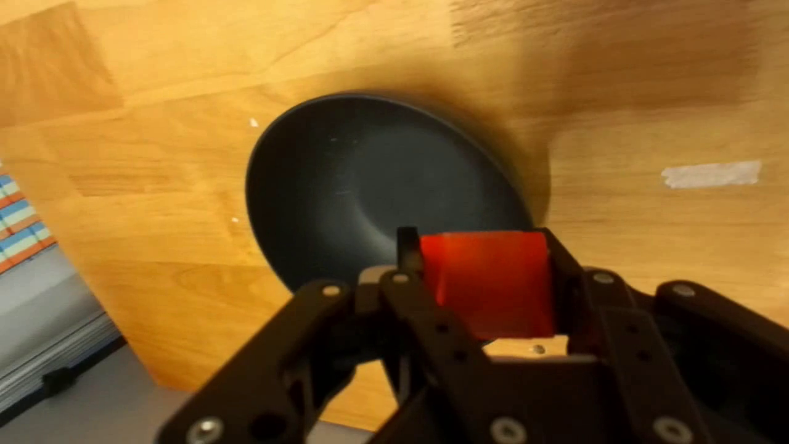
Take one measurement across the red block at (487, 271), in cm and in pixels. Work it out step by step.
True size ~ 3.5 cm
Endpoints: (486, 231), (491, 340)
Apparent size = sqrt((491 - 486)**2 + (340 - 231)**2) = 109 px
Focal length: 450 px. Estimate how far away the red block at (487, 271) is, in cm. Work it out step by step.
Depth = focal length * true size / apparent size = 450 * 3.5 / 109 = 14.4 cm
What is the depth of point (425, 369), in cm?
8.8
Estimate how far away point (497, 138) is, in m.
0.26
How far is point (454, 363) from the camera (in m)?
0.09
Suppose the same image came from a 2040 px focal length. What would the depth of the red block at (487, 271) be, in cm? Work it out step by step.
Depth = focal length * true size / apparent size = 2040 * 3.5 / 109 = 65.5 cm
